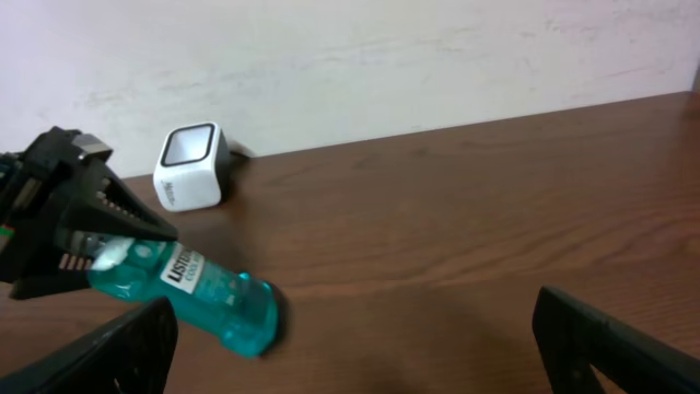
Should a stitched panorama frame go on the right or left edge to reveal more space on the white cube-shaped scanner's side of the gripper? left
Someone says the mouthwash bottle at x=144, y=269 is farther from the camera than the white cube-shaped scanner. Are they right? no
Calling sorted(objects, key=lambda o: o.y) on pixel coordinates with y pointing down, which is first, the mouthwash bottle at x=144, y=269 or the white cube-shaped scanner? the white cube-shaped scanner
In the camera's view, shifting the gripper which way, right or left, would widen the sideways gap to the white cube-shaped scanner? right
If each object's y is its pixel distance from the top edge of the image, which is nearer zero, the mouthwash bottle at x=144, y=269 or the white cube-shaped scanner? the white cube-shaped scanner
